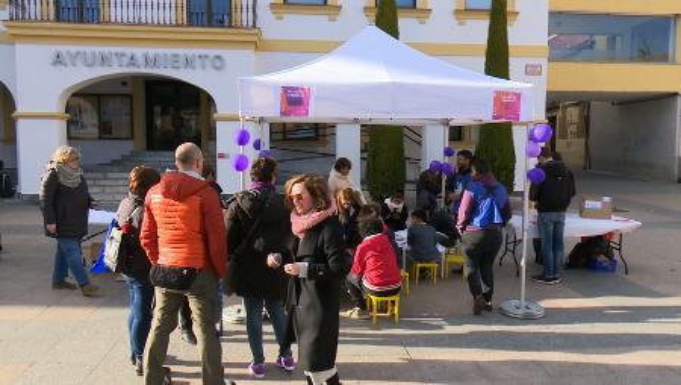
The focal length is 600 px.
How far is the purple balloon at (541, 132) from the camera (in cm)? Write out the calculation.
Endpoints: (529, 133), (552, 133)
Real size: about 24.1 cm
Apparent size = 552 - 529 = 23 px
Depth = focal length * real size / apparent size = 600 * 24.1 / 23 = 628.7 cm
